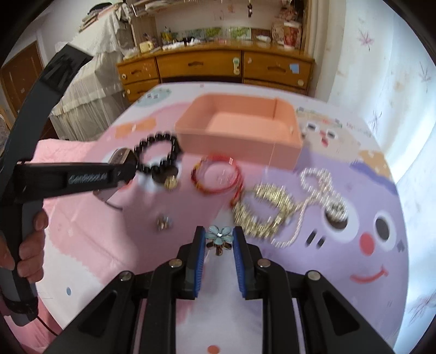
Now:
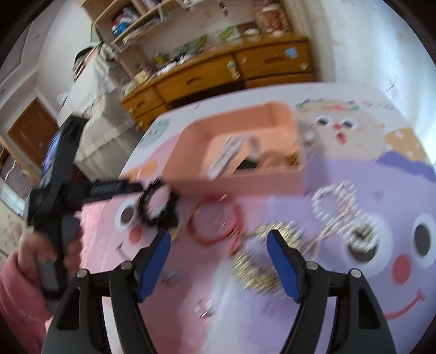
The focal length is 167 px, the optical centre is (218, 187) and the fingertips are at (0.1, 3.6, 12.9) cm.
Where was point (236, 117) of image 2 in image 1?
[245, 101]
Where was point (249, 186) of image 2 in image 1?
[251, 154]
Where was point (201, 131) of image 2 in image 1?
[209, 103]
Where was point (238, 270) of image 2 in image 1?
[238, 218]
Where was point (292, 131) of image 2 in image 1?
[290, 125]
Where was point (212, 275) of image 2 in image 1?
[212, 221]
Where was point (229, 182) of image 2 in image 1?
[235, 145]
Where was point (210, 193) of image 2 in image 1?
[216, 152]
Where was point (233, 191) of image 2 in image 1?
[236, 156]
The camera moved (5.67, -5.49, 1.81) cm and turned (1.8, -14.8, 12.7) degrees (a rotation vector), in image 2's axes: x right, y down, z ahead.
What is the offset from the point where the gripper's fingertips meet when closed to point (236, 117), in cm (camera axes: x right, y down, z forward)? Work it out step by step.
Same point in image 1: (245, 101)
Lens distortion: large, but it mostly cancels out here
Without the rotation = (245, 101) rotated by (-1.8, 14.8, -12.7) degrees = (270, 94)
Disparity in x = 270 - 236 = 34 px
Pixels from centre = 270 - 218 = 52 px
Depth = (focal length * move right - pixels from centre * move ahead) / disparity = (167 * 5.67 - 52 * 1.81) / 34 = (946.89 - 94.12) / 34 = 852.77 / 34 = 25.1 cm
Right of the camera: about 2.8 cm
Down from the camera: about -11.2 cm
Offset = (right, down, depth) - fingertips = (2.8, -11.2, 25.1) - (0.1, 3.6, 12.9) = (2.7, -14.8, 12.2) cm
Is that point where the fingertips would close? no
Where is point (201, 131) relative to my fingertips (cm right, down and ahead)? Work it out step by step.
Same point in image 1: (209, 103)
Lens distortion: small
Without the rotation = (209, 103) rotated by (-1.8, 14.8, -12.7) degrees = (234, 108)
Disparity in x = 234 - 201 = 33 px
Pixels from centre = 234 - 218 = 16 px
Depth = (focal length * move right - pixels from centre * move ahead) / disparity = (167 * 5.67 - 16 * 1.81) / 33 = (946.89 - 28.96) / 33 = 917.93 / 33 = 27.8 cm
Right of the camera: about -3.1 cm
Down from the camera: about -9.8 cm
Offset = (right, down, depth) - fingertips = (-3.1, -9.8, 27.8) - (0.1, 3.6, 12.9) = (-3.2, -13.4, 14.9) cm
Is that point where the fingertips would close? no
